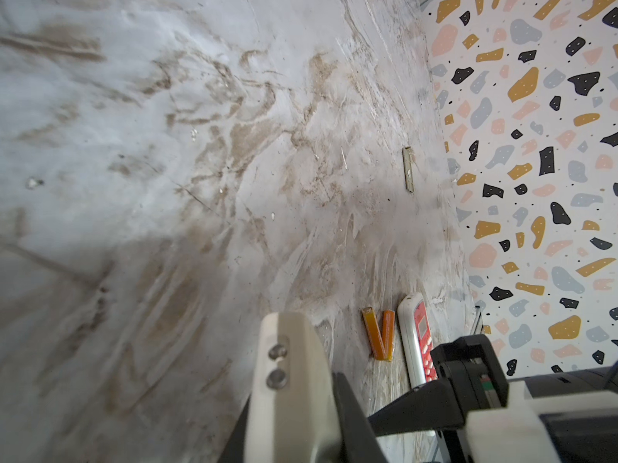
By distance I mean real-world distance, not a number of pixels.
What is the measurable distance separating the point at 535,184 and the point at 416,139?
1.167 feet

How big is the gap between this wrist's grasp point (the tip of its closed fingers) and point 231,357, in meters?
0.04

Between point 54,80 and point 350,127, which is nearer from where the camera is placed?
point 54,80

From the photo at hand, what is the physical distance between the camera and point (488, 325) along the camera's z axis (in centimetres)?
67.3

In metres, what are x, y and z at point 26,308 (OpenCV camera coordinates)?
(-0.085, 0.022, 0.074)

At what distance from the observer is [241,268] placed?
13.6 cm

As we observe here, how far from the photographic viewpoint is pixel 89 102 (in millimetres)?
96

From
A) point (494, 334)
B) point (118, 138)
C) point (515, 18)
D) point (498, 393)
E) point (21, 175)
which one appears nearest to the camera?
point (21, 175)

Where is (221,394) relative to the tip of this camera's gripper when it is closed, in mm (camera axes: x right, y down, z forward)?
(-36, 16, 24)

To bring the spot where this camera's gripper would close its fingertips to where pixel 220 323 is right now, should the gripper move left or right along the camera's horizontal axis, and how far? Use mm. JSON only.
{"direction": "left", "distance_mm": 38}

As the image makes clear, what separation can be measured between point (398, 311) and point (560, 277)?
55.4 centimetres

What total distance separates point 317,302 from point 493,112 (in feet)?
2.22

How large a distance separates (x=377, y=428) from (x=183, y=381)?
0.365 ft

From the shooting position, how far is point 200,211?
0.12m

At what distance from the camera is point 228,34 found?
15.5cm

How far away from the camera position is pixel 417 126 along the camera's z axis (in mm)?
454

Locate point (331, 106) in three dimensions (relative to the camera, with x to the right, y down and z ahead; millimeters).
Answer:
(20, -103, 238)

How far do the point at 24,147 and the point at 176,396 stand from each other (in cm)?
9.7

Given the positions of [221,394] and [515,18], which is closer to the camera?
[221,394]

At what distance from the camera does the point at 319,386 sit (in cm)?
6.2

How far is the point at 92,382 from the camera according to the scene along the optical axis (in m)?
0.08

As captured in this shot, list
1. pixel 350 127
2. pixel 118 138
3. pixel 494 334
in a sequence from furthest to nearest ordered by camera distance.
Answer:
pixel 494 334, pixel 350 127, pixel 118 138

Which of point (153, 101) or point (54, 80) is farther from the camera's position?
point (153, 101)

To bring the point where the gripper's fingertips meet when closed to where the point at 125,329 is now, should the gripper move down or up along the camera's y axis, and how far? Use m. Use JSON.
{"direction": "up", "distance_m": 0.021}

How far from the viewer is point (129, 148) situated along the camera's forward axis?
10.4cm

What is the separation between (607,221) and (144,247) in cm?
79.1

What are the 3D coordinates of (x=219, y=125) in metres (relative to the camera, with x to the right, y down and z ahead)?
(-0.048, -0.053, 0.139)
